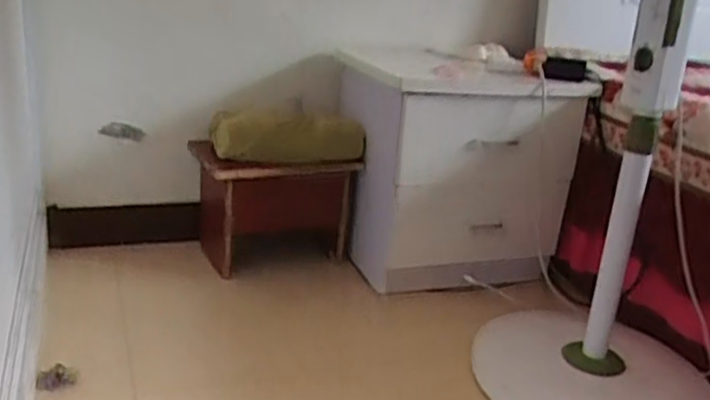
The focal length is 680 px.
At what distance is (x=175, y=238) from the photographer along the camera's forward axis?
1677mm

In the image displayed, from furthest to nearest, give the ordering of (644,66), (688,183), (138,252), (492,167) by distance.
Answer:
(138,252)
(492,167)
(688,183)
(644,66)

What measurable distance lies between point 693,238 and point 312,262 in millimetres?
777

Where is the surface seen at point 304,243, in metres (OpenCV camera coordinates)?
(-0.114, 0.099, 1.544)

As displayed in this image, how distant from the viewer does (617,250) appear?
3.779 feet

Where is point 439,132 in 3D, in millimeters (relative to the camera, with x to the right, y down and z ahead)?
(162, -130, 1313)

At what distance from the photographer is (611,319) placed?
1.196 metres

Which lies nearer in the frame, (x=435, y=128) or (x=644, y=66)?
(x=644, y=66)

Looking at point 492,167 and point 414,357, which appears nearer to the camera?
point 414,357

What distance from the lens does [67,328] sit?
1.203 metres

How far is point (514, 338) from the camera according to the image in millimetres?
1297

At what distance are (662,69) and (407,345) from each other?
0.650 m

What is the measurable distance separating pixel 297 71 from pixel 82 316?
739mm

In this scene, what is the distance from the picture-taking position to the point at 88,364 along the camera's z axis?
3.786ft

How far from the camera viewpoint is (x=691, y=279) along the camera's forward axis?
1.150 metres

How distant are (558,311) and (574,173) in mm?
305

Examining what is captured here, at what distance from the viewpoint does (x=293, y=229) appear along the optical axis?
151.8 cm

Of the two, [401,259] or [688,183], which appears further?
[401,259]

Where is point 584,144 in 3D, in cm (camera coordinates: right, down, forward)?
(49.3, -12.0, 146.9)

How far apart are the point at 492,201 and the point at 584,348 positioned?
0.385 metres

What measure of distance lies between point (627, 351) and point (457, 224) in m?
0.429

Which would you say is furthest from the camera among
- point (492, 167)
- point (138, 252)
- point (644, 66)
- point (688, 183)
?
point (138, 252)

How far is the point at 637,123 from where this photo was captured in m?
1.050
